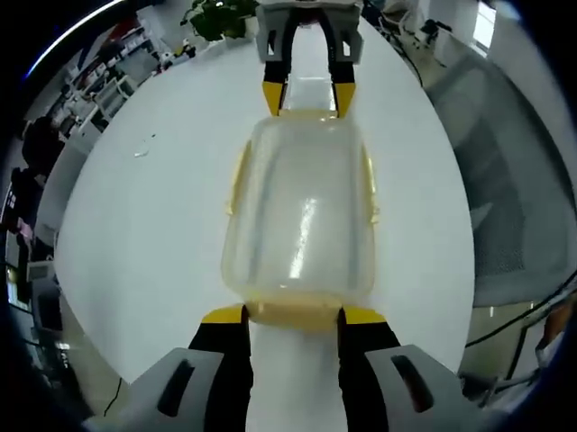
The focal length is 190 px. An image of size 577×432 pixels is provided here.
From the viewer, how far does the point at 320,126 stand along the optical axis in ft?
0.609

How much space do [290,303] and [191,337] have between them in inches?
6.29

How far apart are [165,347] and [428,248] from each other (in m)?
0.352

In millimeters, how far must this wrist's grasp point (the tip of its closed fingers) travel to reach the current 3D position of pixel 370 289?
92

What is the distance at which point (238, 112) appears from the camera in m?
0.293

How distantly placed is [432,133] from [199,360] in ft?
1.228

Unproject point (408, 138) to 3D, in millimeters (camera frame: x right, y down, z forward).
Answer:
(174, -119, 233)

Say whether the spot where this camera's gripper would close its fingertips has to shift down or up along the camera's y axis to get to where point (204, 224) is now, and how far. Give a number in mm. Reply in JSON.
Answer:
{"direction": "up", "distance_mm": 41}

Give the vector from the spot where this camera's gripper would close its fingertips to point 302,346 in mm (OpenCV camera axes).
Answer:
(11, 79, 35)

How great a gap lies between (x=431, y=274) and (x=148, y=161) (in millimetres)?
492

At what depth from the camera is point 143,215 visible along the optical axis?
24.2 centimetres

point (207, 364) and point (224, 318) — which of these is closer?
point (207, 364)

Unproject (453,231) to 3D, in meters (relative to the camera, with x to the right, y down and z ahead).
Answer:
(0.201, 0.019, 0.177)

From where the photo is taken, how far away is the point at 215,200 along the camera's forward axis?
23.1 centimetres

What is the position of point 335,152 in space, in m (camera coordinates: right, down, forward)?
(0.041, -0.062, 0.175)

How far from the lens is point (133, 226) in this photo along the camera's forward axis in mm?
239

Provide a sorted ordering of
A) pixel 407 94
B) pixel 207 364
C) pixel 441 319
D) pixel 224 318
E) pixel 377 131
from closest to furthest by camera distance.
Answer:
1. pixel 207 364
2. pixel 224 318
3. pixel 441 319
4. pixel 377 131
5. pixel 407 94

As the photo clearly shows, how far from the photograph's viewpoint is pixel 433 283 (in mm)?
162

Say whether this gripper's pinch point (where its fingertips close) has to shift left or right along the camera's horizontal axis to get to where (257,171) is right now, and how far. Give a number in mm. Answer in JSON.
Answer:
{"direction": "left", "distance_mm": 31}

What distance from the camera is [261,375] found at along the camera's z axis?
0.491 ft

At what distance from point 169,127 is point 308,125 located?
32.9cm

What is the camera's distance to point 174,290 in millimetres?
194

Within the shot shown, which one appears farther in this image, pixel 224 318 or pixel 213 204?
pixel 213 204

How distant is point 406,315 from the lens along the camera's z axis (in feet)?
0.510

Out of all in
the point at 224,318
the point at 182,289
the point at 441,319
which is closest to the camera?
the point at 224,318

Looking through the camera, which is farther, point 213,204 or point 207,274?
point 213,204

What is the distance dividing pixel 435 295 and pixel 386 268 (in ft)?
0.243
